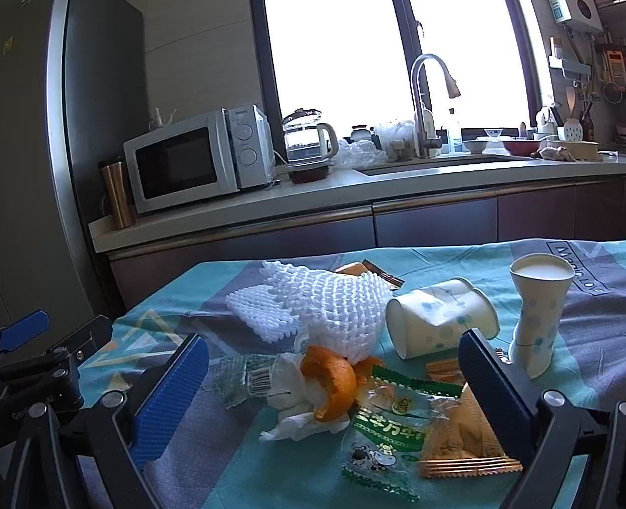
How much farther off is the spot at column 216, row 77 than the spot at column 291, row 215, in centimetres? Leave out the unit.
37.9
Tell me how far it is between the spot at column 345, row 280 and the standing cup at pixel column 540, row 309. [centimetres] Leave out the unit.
16.3
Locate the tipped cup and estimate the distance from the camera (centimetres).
column 439, row 316, 22.3 centimetres
